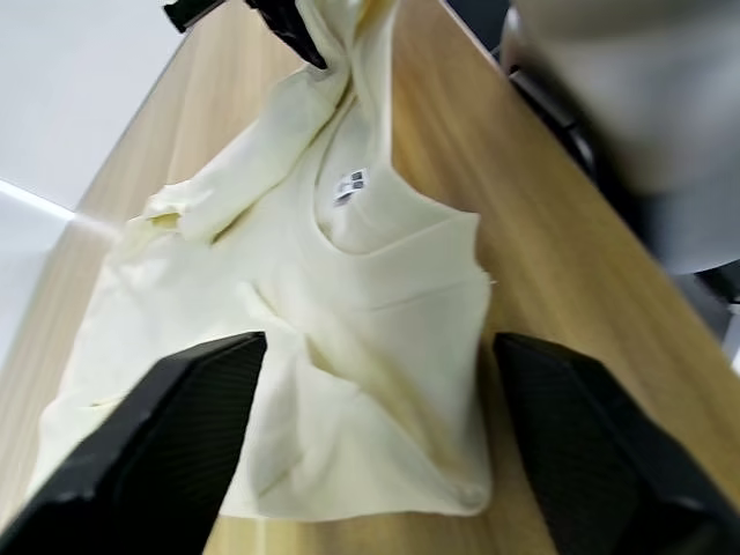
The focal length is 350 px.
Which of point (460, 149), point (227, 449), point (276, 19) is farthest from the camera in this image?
point (276, 19)

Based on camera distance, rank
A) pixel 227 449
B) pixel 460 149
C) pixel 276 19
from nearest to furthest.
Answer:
pixel 227 449, pixel 460 149, pixel 276 19

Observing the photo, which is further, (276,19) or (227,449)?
(276,19)

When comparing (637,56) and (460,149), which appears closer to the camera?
(637,56)

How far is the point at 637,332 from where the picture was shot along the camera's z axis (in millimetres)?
86

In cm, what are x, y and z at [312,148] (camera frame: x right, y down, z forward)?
(-3.4, -8.5, 19.2)

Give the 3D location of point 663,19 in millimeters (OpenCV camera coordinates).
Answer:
(68, -67, 81)

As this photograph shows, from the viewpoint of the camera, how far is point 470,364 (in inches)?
3.49

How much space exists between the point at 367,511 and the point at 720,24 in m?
0.148

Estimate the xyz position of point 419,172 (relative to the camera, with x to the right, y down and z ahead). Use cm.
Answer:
(1.8, -5.3, 14.2)

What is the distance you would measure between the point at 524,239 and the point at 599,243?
0.020 m

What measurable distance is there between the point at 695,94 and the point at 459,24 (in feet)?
0.370

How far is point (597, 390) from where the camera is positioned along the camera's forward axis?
61 millimetres

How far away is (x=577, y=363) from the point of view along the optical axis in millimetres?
66

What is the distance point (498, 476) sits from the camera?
0.277ft

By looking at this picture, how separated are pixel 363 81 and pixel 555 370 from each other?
156 mm

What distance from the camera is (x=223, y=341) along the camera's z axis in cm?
8.5

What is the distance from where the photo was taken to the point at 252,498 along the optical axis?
116mm

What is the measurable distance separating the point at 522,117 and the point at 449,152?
0.027 metres

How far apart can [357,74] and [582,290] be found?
0.473 feet

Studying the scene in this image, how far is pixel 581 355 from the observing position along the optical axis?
68 mm

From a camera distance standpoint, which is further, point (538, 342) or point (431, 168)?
point (431, 168)

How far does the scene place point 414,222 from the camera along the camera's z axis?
10.4 centimetres
